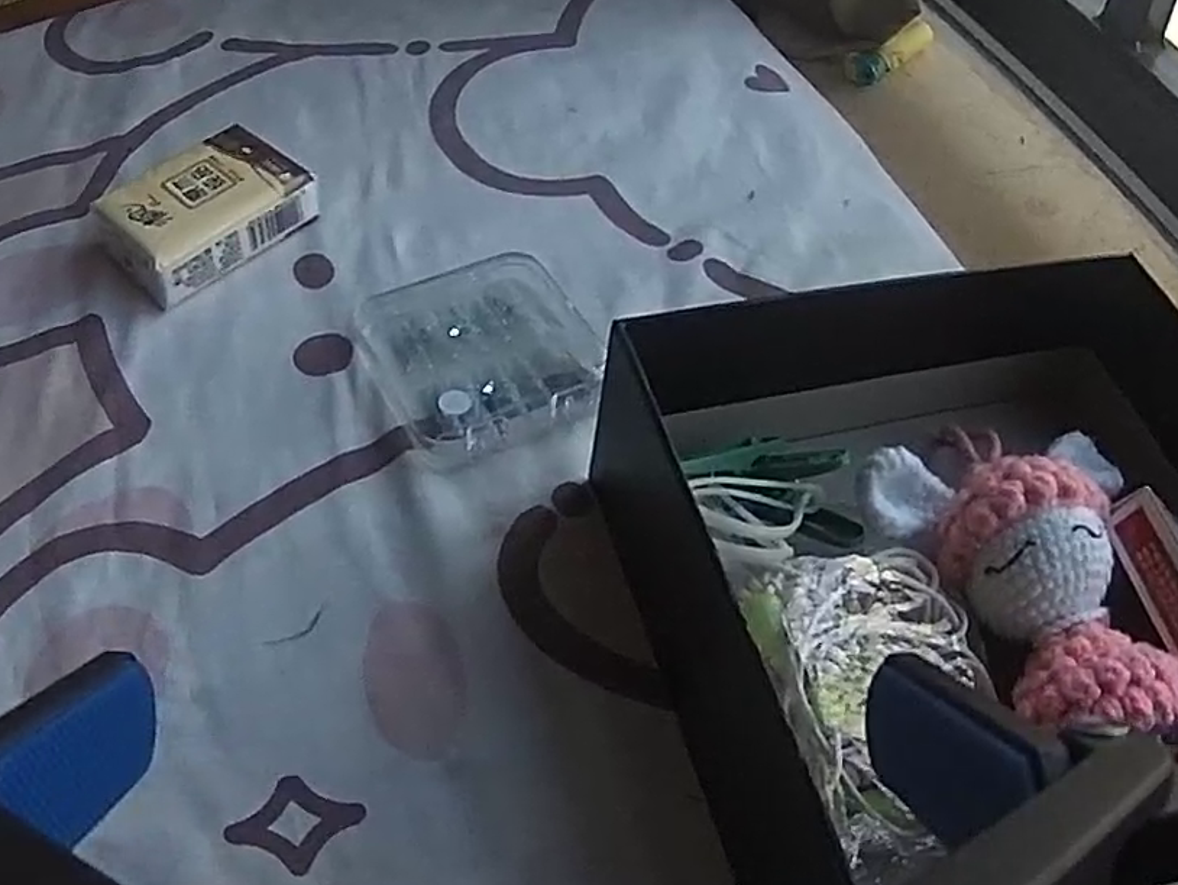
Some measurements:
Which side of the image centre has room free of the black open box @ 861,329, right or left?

Left

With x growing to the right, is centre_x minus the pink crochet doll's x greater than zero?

No

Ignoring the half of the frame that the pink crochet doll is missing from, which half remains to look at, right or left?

Right

